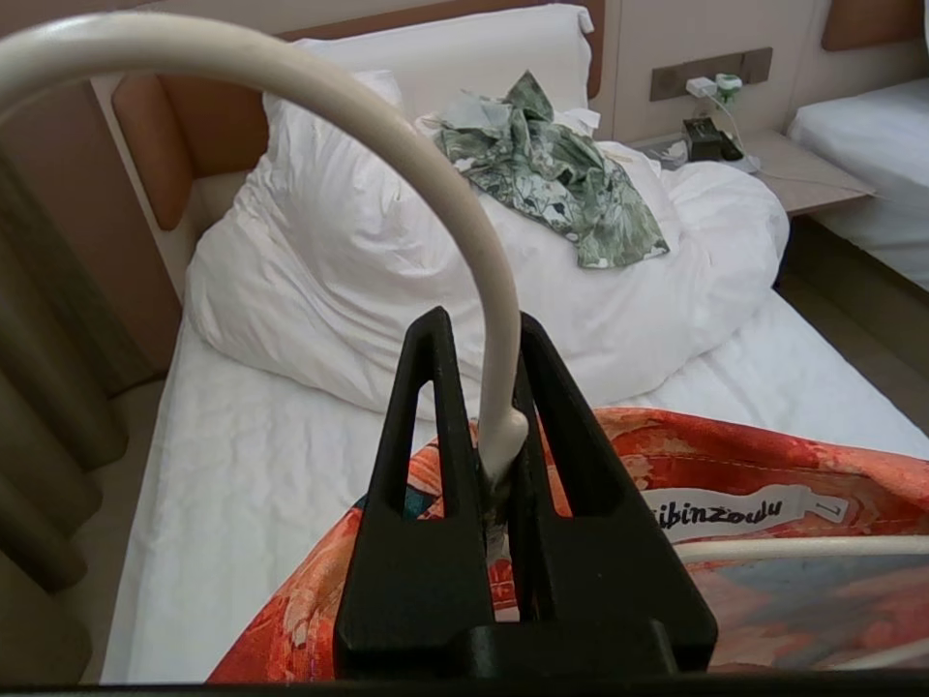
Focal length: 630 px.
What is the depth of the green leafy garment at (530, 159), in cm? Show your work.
Real span ≈ 38.6 cm
Endpoints: (466, 93), (631, 263)
Span in pixels = √((631 − 466)² + (263 − 93)²) = 237 px
Depth = focal length × real span ÷ span in pixels = 630 × 38.6 ÷ 237 = 102.6 cm
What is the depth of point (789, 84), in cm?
185.2
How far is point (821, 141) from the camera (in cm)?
175.6
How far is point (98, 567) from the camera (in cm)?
162.8
